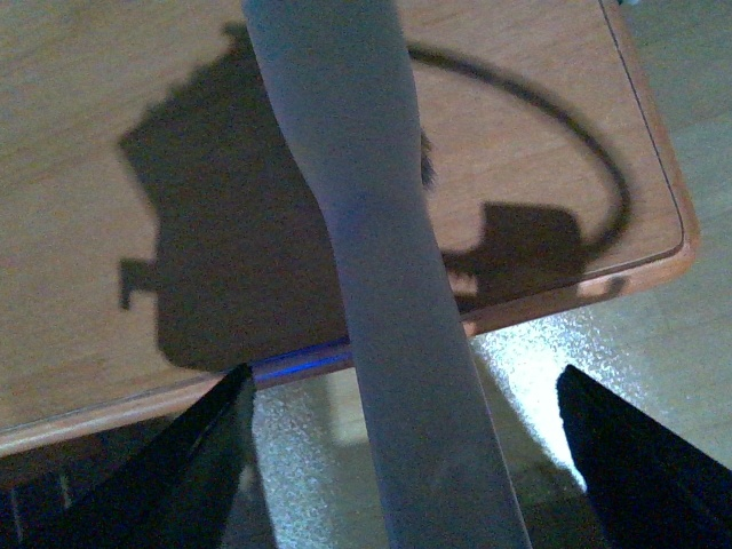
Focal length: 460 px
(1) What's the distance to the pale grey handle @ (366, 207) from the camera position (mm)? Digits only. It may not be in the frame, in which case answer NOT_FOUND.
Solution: 99
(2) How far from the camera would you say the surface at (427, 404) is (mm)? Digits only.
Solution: 83
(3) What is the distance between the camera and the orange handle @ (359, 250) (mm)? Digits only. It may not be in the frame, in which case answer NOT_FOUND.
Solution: NOT_FOUND
